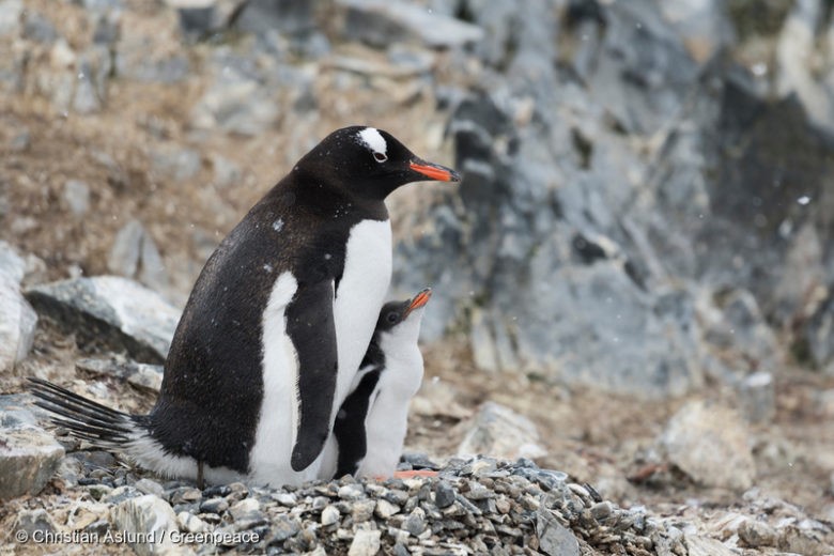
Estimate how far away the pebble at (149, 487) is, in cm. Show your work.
Edge pixels: (133, 485), (164, 492)
Actual size ≈ 12.7 cm
Apparent size = sqrt((164 - 133)^2 + (492 - 485)^2) = 32 px
Focal length ≈ 1970 px
Distance = focal length * actual size / apparent size = 1970 * 12.7 / 32 = 781.8 cm
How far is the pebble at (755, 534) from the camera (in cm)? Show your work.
Edge pixels: (738, 533), (778, 533)
Actual size ≈ 20.0 cm
Apparent size = 778 - 738 = 40 px
Distance = focal length * actual size / apparent size = 1970 * 20.0 / 40 = 985.0 cm
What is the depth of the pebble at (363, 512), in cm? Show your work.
Edge pixels: (351, 509), (374, 509)
Actual size ≈ 8.6 cm
Apparent size = 374 - 351 = 23 px
Distance = focal length * actual size / apparent size = 1970 * 8.6 / 23 = 736.6 cm
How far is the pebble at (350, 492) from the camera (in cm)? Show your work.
Edge pixels: (337, 491), (363, 491)
Actual size ≈ 10.1 cm
Apparent size = 363 - 337 = 26 px
Distance = focal length * actual size / apparent size = 1970 * 10.1 / 26 = 765.3 cm
